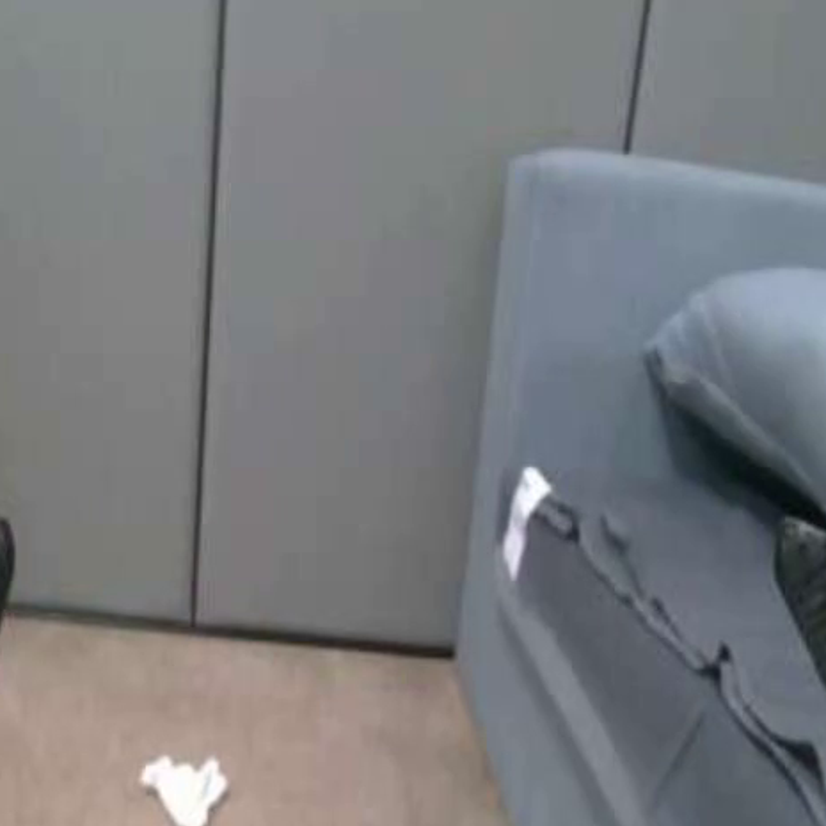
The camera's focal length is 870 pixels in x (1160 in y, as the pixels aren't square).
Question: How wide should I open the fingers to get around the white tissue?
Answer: 8.7 centimetres

